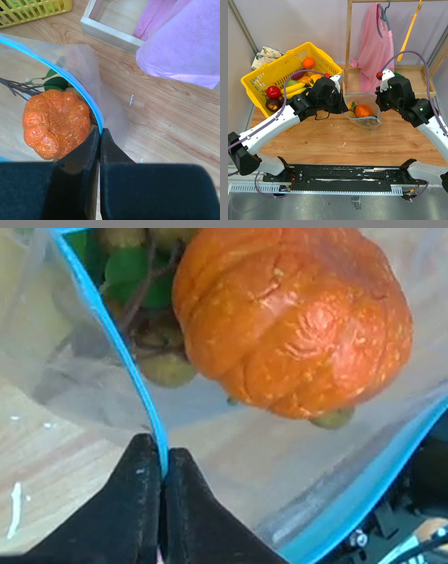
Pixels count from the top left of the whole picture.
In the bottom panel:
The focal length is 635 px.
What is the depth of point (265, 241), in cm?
18.4
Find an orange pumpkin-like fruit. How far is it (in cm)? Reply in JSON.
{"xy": [288, 301], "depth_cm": 17.7}
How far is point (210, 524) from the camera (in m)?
0.092
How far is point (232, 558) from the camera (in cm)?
7.9
